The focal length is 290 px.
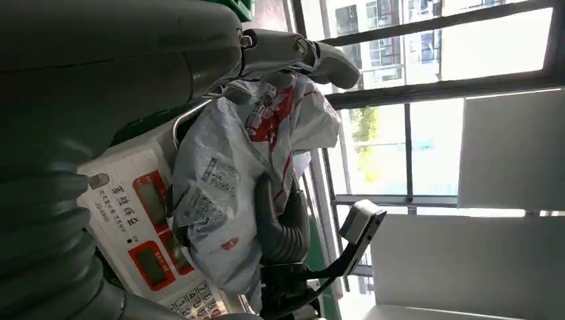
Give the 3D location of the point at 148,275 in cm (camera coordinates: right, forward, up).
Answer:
(-18.3, 37.1, -14.4)

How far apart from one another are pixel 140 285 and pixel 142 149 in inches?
6.96

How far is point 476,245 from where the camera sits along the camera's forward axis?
2.277m

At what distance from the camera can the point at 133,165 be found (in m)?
0.338

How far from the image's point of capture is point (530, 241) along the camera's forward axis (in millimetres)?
2146

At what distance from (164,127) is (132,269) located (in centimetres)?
18.4

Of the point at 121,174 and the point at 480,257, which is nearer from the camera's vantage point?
the point at 121,174

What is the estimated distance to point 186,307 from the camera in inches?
16.35

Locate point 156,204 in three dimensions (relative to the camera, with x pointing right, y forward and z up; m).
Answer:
(-0.168, 0.361, -0.050)

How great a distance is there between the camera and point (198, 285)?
1.384 ft

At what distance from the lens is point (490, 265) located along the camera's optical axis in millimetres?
2306

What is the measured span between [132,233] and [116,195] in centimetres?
5.3

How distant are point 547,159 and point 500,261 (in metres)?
0.932

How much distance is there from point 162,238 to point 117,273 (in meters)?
0.064

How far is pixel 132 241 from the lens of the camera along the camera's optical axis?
35.0 centimetres

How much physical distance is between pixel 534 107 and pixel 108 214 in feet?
7.305

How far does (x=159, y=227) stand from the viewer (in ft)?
1.205

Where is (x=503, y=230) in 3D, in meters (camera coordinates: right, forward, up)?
(1.633, 2.170, -0.500)

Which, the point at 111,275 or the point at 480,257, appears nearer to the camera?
the point at 111,275

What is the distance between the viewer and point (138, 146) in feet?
1.119
